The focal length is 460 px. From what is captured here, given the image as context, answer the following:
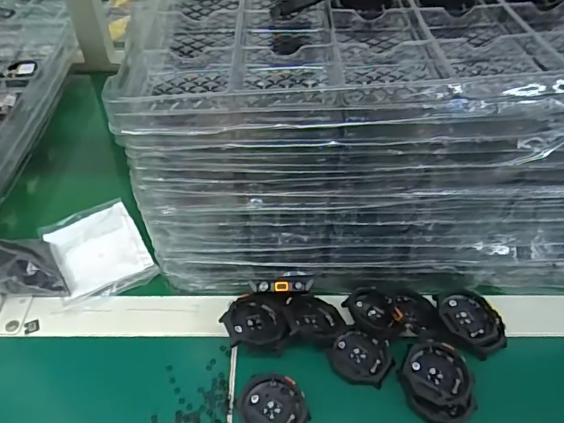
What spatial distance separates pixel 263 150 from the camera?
0.323m

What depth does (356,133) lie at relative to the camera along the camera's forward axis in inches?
12.48

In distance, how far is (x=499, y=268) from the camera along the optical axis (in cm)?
41.5

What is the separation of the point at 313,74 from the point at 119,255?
0.872 feet

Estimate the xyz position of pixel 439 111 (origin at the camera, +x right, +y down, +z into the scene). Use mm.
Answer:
(101, -64, 298)

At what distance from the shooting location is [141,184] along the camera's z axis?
0.339 m

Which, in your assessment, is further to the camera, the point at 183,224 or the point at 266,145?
the point at 183,224

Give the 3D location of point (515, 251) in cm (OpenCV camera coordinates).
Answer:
(19.7, 3.4, 39.3)

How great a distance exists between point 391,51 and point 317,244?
166mm

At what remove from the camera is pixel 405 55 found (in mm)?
346

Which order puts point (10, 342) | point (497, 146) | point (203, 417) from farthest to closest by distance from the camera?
point (10, 342)
point (203, 417)
point (497, 146)

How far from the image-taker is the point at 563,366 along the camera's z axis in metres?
0.460

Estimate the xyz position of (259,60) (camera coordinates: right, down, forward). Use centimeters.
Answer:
(-1.7, -11.2, 34.6)

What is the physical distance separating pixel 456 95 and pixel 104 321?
337 mm

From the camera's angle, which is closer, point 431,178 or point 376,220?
point 431,178

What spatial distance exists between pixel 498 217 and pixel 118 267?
34.6 cm

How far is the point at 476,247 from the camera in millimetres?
397

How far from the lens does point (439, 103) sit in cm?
29.8

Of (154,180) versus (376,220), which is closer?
(154,180)

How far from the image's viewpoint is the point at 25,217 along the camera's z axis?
0.549 m

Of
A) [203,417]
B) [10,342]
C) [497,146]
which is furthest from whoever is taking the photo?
[10,342]

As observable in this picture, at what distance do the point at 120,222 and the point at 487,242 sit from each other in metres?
0.355

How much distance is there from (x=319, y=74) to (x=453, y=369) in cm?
25.0
